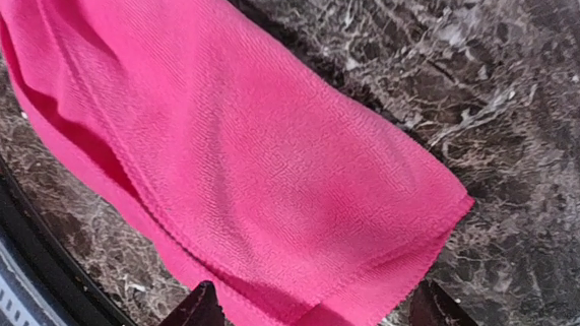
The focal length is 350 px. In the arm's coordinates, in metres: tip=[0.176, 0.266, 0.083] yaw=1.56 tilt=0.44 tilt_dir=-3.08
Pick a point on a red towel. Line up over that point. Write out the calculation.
Red towel: pixel (271, 189)
Going straight down, the gripper lands at: (321, 237)
Error right in the picture ≈ -0.022 m
Error up in the picture ≈ 0.023 m
Picture right, in the arm's axes = (cos(yaw), sin(yaw)) = (cos(1.56), sin(1.56)) = (0.011, 1.000)
Picture up, in the arm's axes = (-sin(yaw), cos(yaw)) = (-1.000, 0.011)
Move = error right * picture right + error up * picture up = -0.022 * (0.011, 1.000) + 0.023 * (-1.000, 0.011) = (-0.023, -0.022) m
New position = tip + move = (0.176, 0.266) + (-0.023, -0.022) = (0.153, 0.244) m
Distance to move = sqrt((-0.023)^2 + (-0.022)^2) = 0.032 m
Lined up already (within 0.02 m)? 0.032 >= 0.02, so no
